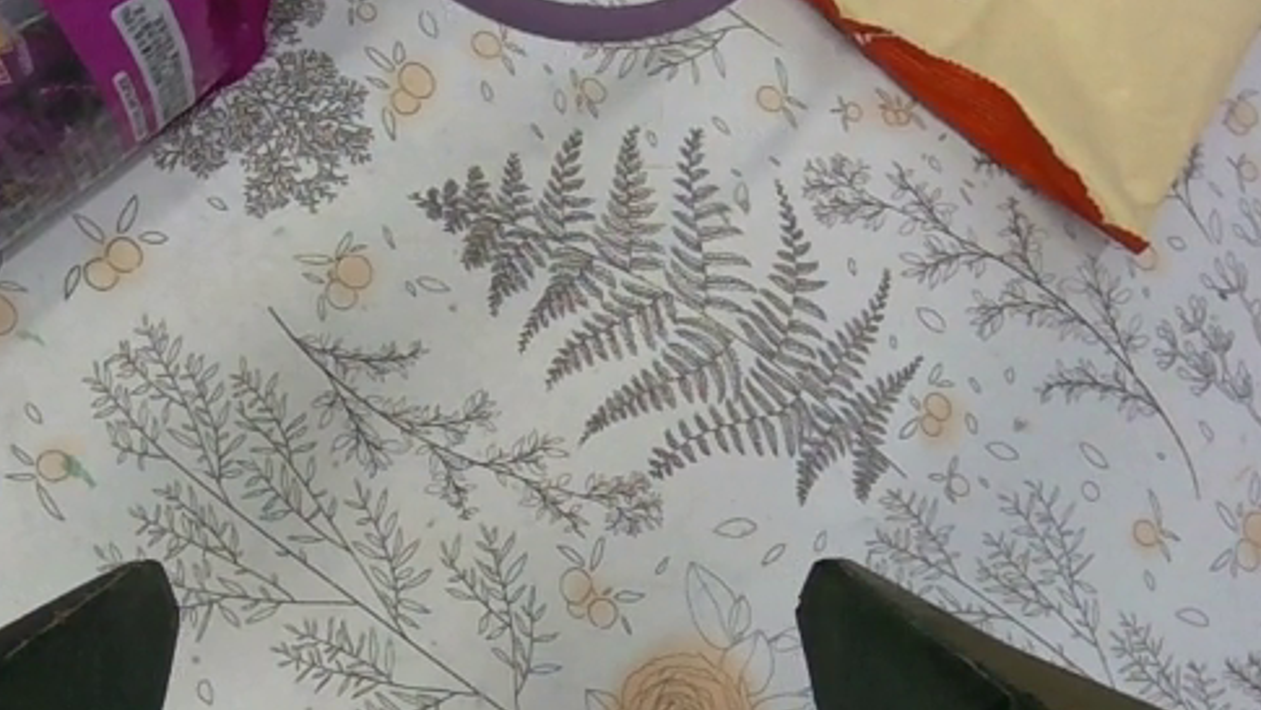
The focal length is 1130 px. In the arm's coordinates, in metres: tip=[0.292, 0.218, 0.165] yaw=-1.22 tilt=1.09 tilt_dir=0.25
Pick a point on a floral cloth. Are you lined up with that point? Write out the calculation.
Floral cloth: at (539, 331)
Going straight down, the gripper lands at: (387, 633)
Error right in the image ≈ 0.041 m
Error up in the image ≈ 0.084 m
Image right, in the arm's axes = (cos(yaw), sin(yaw)) = (cos(-1.22), sin(-1.22)) = (0.344, -0.939)
Image up, in the arm's axes = (-sin(yaw), cos(yaw)) = (0.939, 0.344)
Move = error right × image right + error up × image up = 0.041 × (0.344, -0.939) + 0.084 × (0.939, 0.344) = (0.093, -0.010) m
Target = tip + move = (0.292, 0.218) + (0.093, -0.010) = (0.385, 0.208) m
Length of the move = √(0.093² + (-0.010)²) = 0.094 m
Lined up (within 0.02 m)? 0.094 ≥ 0.02, so no
